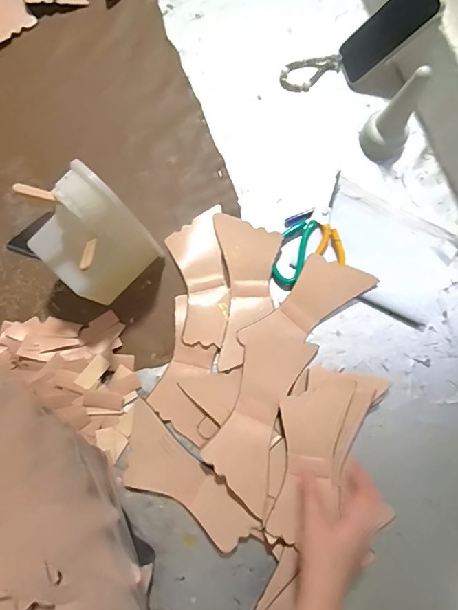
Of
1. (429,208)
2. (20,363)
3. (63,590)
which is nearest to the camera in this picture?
(63,590)

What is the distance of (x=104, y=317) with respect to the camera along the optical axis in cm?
58.8

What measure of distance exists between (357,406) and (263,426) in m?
0.13

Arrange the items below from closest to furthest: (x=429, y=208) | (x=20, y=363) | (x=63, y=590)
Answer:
(x=63, y=590)
(x=20, y=363)
(x=429, y=208)

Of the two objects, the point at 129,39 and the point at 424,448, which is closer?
the point at 424,448

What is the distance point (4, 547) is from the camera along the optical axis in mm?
482

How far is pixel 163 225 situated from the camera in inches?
24.06

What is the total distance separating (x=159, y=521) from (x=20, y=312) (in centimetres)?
34.8

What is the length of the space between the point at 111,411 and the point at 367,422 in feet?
1.16

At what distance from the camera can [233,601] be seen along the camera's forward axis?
20.99 inches

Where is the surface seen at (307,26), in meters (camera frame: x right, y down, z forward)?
(0.135, -0.477, 0.674)

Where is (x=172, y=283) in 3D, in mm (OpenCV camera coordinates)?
(-84, -33, 599)

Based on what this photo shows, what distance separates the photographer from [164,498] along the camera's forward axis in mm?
557

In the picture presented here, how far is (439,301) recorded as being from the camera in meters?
0.60

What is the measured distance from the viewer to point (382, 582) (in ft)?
1.86

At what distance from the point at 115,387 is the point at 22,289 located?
206mm

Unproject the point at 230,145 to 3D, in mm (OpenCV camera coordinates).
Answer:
(2, -257, 642)

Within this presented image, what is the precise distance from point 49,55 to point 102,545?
2.438 feet

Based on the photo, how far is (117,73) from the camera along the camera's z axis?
661 mm

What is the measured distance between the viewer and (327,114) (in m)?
0.64

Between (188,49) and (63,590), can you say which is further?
(188,49)

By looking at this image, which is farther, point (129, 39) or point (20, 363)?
point (129, 39)

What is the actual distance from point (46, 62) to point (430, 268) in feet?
2.31
